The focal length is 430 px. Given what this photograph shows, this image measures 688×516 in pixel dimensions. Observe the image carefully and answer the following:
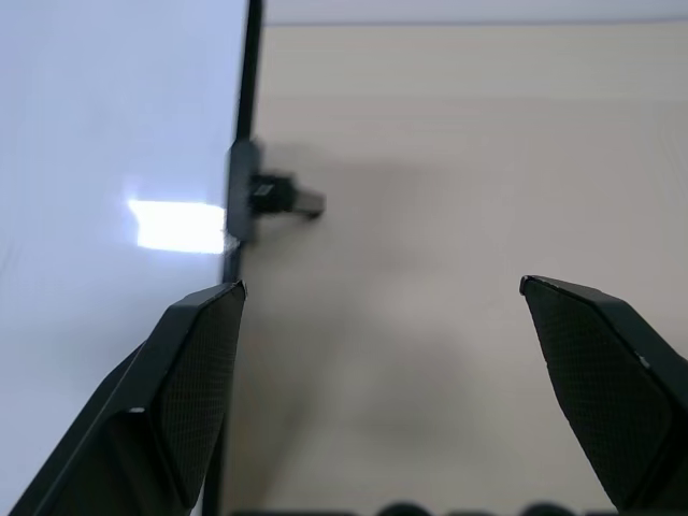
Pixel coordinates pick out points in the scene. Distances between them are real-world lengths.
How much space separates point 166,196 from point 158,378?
0.091 metres

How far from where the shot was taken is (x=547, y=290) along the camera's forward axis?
3.77 inches

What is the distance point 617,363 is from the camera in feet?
0.230

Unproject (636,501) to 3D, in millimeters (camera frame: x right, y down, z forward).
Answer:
(46, 38, 65)

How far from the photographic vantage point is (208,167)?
0.137 meters

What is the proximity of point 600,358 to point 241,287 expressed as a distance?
78mm

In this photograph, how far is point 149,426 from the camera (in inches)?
2.39

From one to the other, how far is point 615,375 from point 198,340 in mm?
71

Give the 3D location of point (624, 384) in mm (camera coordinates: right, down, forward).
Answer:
(47, 21, 69)

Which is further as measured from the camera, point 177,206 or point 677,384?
point 177,206

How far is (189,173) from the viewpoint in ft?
0.452

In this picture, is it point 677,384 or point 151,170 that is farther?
point 151,170

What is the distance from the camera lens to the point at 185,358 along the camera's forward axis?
6.8cm

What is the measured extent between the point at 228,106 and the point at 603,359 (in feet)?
0.407

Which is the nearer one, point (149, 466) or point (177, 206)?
point (149, 466)

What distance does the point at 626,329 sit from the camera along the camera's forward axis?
0.071 meters

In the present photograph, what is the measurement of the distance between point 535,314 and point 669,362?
1.43 inches

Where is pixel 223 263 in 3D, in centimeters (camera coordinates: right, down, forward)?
(-3.6, 0.2, 13.3)

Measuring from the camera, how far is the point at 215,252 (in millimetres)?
134

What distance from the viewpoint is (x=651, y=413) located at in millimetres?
63
